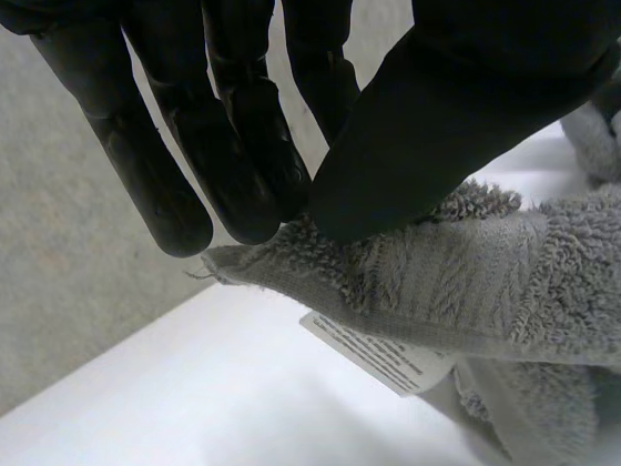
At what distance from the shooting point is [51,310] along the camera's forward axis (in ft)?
1.96

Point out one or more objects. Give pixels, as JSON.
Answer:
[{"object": "white label", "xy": [388, 363]}]

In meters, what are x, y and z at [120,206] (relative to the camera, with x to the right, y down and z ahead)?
(-0.274, -0.037, 0.620)

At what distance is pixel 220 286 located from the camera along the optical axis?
0.66m

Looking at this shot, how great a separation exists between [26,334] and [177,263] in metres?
0.23

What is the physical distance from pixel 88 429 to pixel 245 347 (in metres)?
0.18

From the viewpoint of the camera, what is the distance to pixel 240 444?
0.30 metres

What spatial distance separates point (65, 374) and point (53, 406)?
89mm

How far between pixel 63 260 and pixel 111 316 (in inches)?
4.13

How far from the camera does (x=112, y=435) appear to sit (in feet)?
1.29

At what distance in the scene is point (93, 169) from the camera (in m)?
0.60

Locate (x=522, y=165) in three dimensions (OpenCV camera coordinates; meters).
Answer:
(0.297, -0.093, 0.617)

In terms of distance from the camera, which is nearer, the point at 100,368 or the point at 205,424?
the point at 205,424

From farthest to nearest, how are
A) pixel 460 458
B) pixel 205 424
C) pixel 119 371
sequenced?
pixel 119 371, pixel 205 424, pixel 460 458

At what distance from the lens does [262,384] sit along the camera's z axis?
35.9 centimetres

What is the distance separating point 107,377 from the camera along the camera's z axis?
53.5 cm

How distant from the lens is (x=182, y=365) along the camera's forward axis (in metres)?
0.47

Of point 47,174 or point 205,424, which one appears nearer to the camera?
point 205,424
